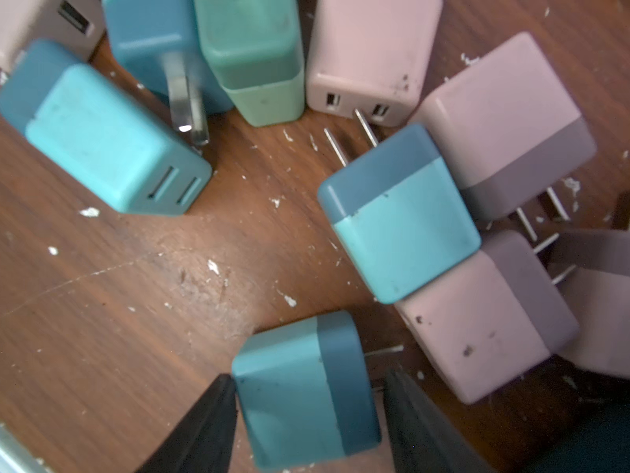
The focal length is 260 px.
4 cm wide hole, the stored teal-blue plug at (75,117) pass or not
yes
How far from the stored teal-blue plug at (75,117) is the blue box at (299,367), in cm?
10.2 cm
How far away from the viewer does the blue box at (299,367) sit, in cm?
9.0 cm
